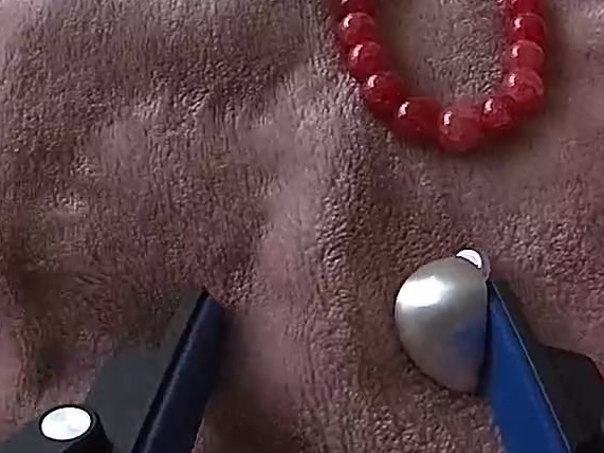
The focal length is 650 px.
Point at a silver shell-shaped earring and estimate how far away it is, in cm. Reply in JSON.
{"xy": [441, 326], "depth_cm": 10.6}
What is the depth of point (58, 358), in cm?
11.3
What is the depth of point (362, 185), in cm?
13.2
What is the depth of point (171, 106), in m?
0.145
